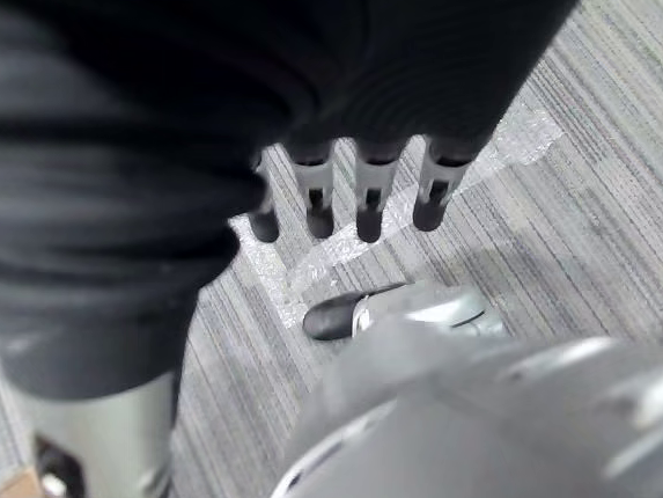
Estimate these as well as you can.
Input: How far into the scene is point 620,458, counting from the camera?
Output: about 0.11m
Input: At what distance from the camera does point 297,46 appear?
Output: about 0.06m
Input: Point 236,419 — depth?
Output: about 0.58m
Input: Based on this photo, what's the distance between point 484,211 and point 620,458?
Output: about 0.53m
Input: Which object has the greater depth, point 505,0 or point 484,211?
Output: point 484,211
